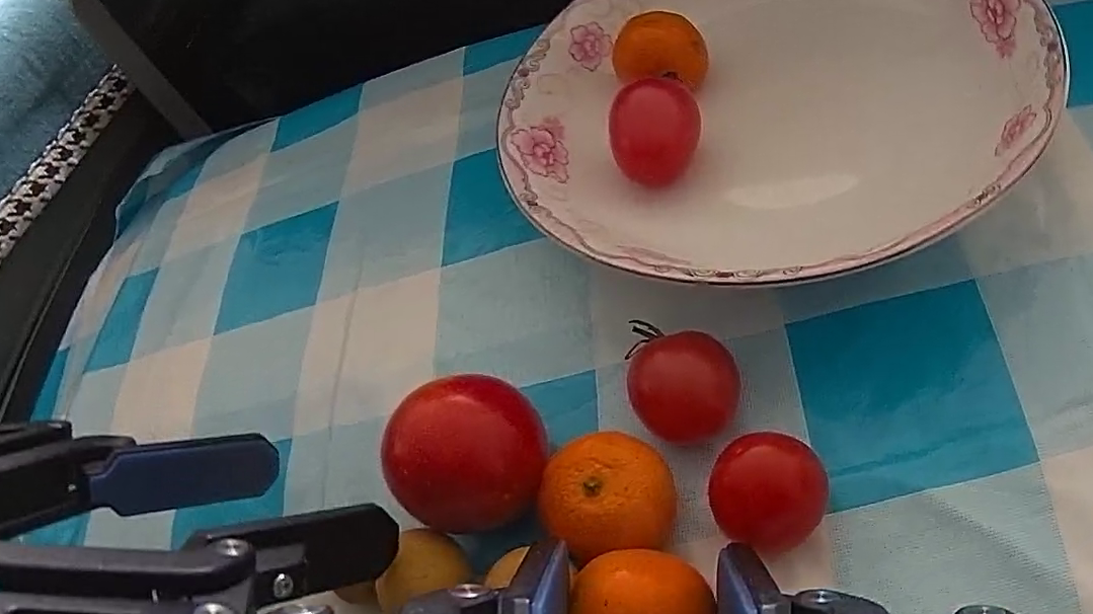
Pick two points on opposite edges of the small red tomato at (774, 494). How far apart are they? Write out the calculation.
Actual size ~ 2.6 cm
Edges: (714, 464), (820, 517)
Apparent size = sqrt((820 - 714)**2 + (517 - 464)**2) = 119 px
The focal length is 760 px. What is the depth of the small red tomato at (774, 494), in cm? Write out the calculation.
Depth = focal length * actual size / apparent size = 760 * 2.6 / 119 = 16.6 cm
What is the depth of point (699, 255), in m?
0.206
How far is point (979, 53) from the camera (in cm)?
20.8
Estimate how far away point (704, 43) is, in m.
0.236
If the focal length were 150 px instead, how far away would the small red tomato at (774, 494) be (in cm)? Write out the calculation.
Depth = focal length * actual size / apparent size = 150 * 2.6 / 119 = 3.3 cm
